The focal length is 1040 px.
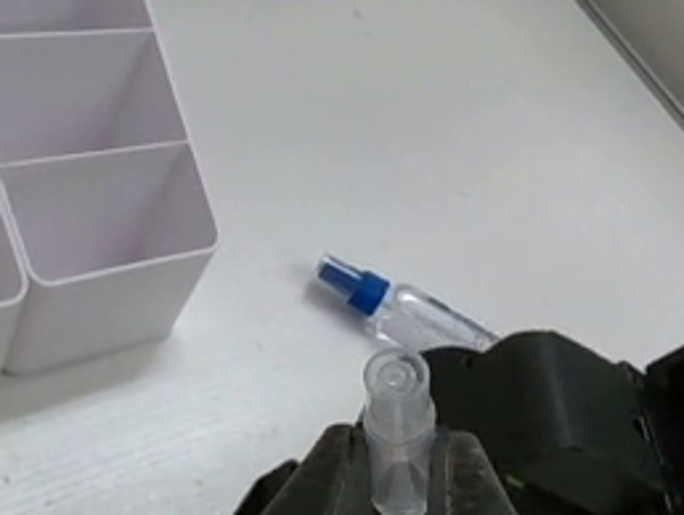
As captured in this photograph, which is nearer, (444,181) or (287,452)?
(287,452)

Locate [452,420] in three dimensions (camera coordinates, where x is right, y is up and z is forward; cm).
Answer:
(2.8, -4.1, 26.0)

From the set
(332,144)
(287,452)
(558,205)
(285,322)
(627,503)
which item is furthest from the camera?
(558,205)

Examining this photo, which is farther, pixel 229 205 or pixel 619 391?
pixel 229 205

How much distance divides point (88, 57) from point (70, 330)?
124 millimetres

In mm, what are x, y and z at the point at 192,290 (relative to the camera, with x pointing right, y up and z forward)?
(-71, -17, 510)

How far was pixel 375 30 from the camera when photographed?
782 mm

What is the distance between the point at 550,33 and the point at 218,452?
1.765 ft

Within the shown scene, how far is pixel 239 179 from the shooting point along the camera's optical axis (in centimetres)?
62.6

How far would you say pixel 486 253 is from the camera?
0.67 m

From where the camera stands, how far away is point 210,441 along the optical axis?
504 mm

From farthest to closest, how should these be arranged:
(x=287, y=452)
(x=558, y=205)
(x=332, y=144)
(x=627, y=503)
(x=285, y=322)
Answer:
(x=558, y=205) → (x=332, y=144) → (x=285, y=322) → (x=287, y=452) → (x=627, y=503)

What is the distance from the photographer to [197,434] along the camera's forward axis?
0.50m

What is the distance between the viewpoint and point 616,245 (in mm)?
736

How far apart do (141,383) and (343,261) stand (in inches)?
6.13

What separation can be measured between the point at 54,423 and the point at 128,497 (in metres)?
0.05

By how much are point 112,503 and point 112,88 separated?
19.4cm

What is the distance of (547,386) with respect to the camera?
0.816 ft

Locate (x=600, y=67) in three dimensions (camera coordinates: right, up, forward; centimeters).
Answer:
(22.3, 16.2, 88.7)

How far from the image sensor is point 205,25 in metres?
0.71

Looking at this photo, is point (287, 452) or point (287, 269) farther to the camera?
point (287, 269)

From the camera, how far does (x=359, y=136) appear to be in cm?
69.7

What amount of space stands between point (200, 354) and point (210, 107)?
18.5 centimetres
